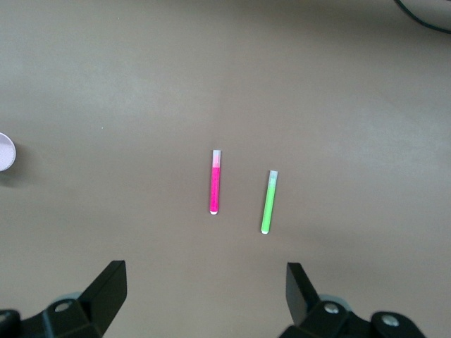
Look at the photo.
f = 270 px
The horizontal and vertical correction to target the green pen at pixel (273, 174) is 0.108 meters right and 0.006 meters up.
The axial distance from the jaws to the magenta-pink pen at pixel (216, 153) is 0.402 meters.
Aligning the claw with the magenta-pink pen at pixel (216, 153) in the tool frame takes 0.007 meters left and 0.048 meters up.
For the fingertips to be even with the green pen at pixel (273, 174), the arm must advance 0.394 meters.
